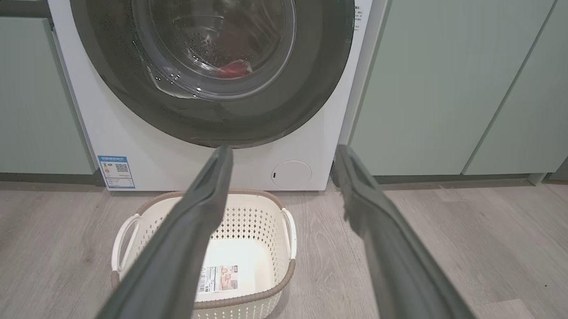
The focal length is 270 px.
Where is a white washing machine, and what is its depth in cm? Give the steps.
Position in the image: (210, 22)
Opposite edges: (64, 63), (356, 63)
Apparent size = 356 - 64 = 292 px
True size: about 61.0 cm
Depth = focal length * true size / apparent size = 270 * 61.0 / 292 = 56.4 cm
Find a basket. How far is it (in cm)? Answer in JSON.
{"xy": [253, 238], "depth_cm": 64.4}
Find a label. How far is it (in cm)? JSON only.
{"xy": [114, 166], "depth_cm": 67.2}
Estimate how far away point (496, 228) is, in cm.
79.2
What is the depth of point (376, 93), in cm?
65.4
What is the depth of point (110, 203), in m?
0.720
